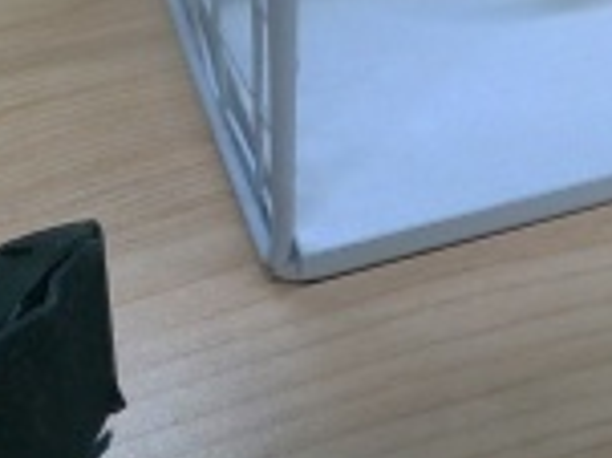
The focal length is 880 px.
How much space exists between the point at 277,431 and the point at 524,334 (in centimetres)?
5.8

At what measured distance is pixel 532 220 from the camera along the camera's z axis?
0.20 meters

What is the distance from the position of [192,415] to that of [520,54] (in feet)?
0.38

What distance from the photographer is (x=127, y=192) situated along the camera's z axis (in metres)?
0.21

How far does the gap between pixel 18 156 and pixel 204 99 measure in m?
0.05

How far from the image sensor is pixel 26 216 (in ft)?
0.66

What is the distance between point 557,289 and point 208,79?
0.10 meters

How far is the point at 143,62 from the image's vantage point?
0.23m

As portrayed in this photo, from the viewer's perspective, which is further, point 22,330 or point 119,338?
point 119,338

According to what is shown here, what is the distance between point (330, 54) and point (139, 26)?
0.06m

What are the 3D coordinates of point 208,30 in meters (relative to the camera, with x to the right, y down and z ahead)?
(-0.023, -0.048, 0.215)

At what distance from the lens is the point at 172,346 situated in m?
0.18

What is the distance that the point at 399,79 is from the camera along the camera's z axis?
20.7cm

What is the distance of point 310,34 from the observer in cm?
21.5

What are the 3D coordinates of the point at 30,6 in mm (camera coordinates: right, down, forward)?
(-75, -61, 241)

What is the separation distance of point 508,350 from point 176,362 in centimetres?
7.0

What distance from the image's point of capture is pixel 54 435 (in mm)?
82

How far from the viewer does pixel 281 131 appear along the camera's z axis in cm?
15.5

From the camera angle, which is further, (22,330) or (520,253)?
(520,253)

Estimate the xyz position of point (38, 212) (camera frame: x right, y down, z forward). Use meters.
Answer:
(-0.060, -0.004, 0.202)
